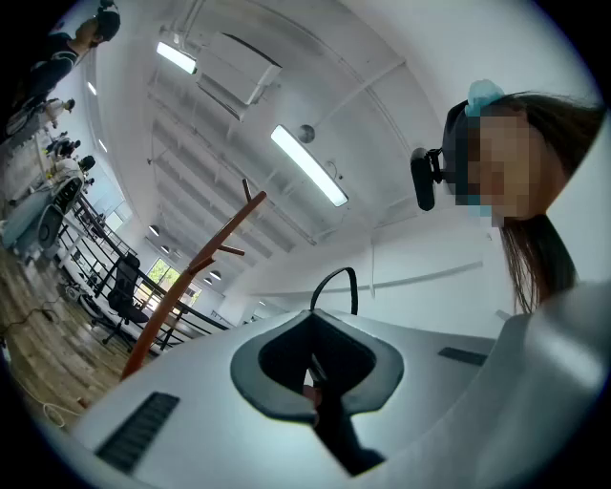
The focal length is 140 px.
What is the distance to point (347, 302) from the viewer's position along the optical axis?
5.888 ft

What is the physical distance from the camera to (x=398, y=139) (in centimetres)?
120.0

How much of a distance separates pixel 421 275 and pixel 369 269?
2.150 ft

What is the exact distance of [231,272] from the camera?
5.66 m

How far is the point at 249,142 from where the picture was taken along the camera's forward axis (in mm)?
1951

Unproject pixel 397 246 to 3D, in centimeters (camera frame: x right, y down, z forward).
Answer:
(122.1, 5.9, 175.1)

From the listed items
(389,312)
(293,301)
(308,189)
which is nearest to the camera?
(389,312)

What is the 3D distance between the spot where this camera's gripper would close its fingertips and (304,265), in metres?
2.92

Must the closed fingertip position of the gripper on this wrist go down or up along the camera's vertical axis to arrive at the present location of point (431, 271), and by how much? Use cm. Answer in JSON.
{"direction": "down", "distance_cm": 25.7}

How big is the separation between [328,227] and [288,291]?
152.6 centimetres

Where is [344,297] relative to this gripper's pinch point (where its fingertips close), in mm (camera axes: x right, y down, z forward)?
(508, 709, 1777)

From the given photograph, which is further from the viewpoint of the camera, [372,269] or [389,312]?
[372,269]

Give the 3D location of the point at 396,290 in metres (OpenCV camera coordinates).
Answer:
(1.023, 0.551, 1.441)

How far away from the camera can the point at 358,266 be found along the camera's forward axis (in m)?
2.01

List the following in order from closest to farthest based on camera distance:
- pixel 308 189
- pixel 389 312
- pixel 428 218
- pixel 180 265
pixel 389 312, pixel 428 218, pixel 308 189, pixel 180 265

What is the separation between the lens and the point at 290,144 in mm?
1357

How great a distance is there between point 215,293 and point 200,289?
2.157 feet

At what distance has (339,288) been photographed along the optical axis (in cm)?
201.9

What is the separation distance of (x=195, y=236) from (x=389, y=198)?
6.19 meters

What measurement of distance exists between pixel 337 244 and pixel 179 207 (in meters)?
5.06

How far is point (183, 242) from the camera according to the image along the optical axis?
493.2 centimetres

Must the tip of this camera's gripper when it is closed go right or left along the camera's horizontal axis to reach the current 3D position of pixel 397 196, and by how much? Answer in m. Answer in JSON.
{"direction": "right", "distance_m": 1.304}

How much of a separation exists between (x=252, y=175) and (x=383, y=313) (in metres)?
2.88

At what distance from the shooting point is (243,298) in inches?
157.23

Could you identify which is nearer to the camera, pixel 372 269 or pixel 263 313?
pixel 372 269

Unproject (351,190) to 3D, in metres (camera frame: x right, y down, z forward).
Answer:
(0.679, -0.787, 2.052)

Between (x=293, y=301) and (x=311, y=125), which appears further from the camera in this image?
(x=293, y=301)
